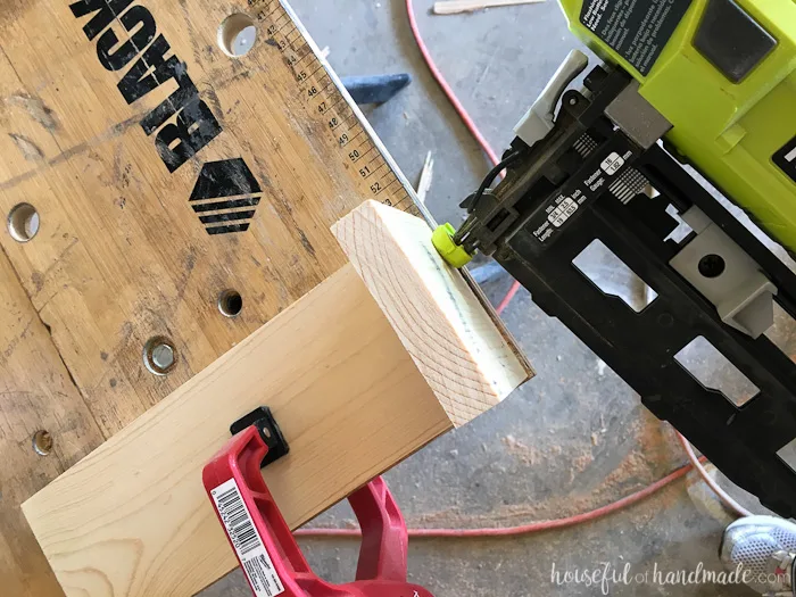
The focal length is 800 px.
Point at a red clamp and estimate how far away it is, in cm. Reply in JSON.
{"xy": [278, 540], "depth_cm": 34.5}
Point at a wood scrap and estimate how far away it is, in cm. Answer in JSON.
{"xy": [316, 396], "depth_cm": 36.0}
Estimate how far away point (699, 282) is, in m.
0.333
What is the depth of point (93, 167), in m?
0.422
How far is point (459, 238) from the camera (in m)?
0.339
